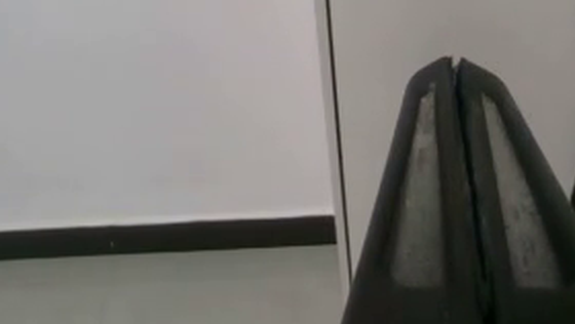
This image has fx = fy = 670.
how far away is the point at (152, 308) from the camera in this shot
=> The point at (152, 308) sits about 48 inches away.
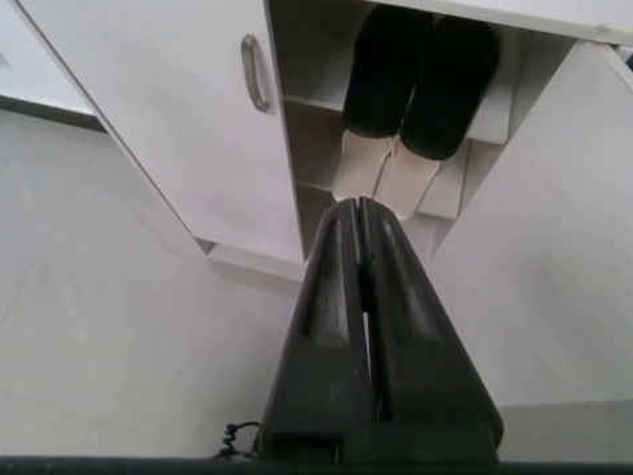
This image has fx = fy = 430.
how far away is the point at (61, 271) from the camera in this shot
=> The point at (61, 271) sits about 47 inches away.
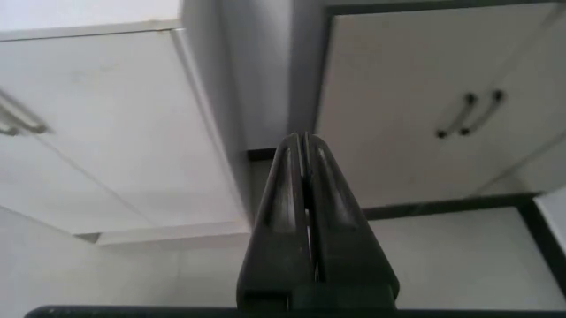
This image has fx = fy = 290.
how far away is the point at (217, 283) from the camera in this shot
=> The point at (217, 283) sits about 39 inches away.
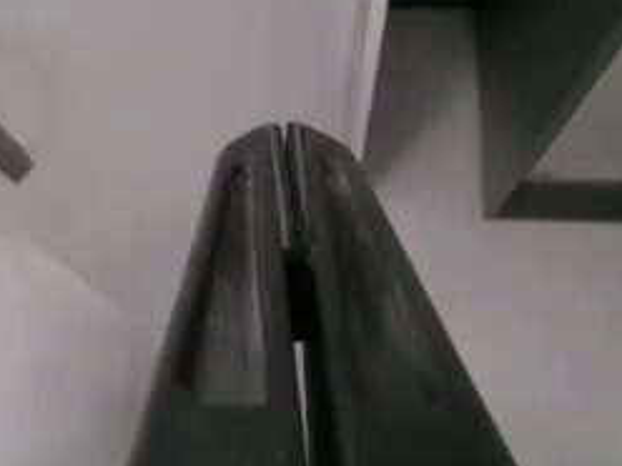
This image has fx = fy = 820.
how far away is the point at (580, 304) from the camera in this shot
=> The point at (580, 304) sits about 40 inches away.
